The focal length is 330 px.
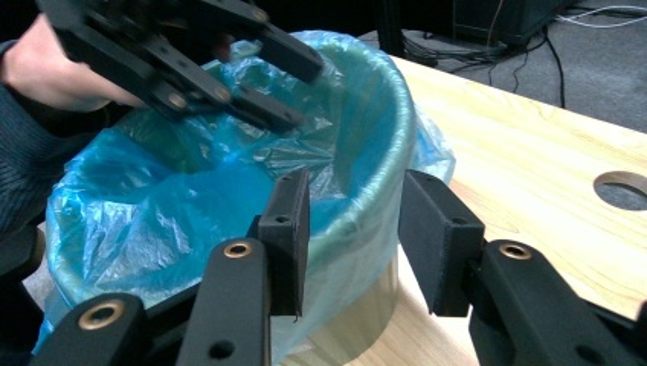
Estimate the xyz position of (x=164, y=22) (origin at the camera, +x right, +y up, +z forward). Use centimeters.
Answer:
(-8.9, 9.0, 18.4)

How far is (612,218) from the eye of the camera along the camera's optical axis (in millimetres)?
299

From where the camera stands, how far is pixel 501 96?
1.473 feet

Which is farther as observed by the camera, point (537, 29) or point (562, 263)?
point (537, 29)

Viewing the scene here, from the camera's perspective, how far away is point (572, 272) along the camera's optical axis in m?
0.278

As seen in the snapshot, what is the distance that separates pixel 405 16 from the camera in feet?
5.543

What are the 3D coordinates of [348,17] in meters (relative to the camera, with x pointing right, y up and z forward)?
(0.130, 0.835, 1.670)

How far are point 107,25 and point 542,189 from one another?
1.253 ft

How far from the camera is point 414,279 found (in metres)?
0.310

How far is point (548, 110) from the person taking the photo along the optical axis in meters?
0.409

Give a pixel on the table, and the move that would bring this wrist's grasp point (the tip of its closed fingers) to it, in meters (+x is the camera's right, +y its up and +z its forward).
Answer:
(626, 189), offset (0.281, 0.000, 0.202)

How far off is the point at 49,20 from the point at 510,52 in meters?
1.770

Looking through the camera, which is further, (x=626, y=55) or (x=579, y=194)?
(x=626, y=55)

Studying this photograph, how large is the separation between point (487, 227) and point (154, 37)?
1.038ft

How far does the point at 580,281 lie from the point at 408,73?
1.259ft

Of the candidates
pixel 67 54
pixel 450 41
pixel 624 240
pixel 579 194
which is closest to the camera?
pixel 67 54

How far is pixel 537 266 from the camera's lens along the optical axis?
61 millimetres

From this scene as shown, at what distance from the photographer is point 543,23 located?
151.0 centimetres
